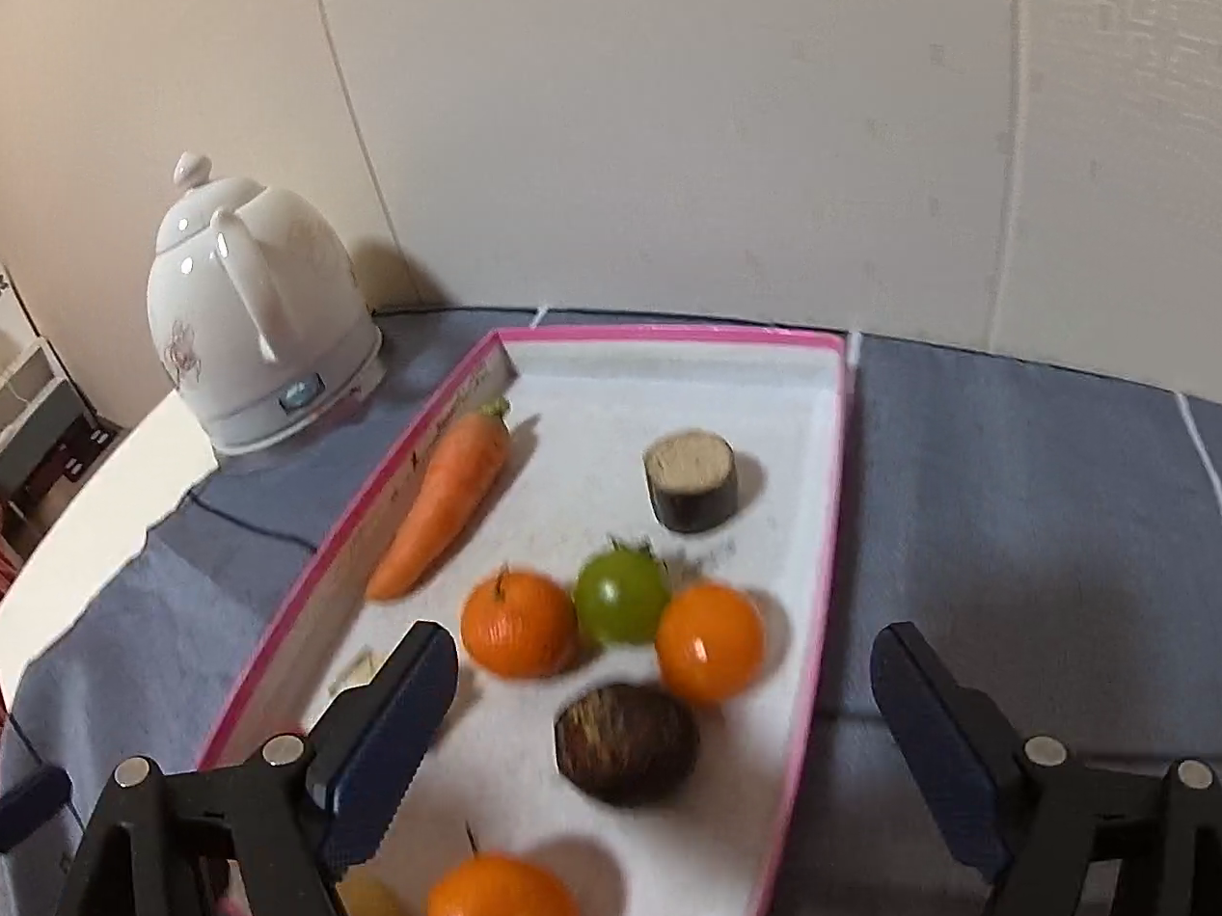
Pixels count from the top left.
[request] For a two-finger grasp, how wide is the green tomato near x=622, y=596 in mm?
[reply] 31 mm
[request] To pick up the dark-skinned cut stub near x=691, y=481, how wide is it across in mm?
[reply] 33 mm
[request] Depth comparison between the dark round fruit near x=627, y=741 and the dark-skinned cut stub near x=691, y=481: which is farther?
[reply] the dark-skinned cut stub
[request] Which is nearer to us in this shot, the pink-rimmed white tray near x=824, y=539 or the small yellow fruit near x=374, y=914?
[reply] the small yellow fruit
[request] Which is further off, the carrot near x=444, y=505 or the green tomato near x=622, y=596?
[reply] the carrot
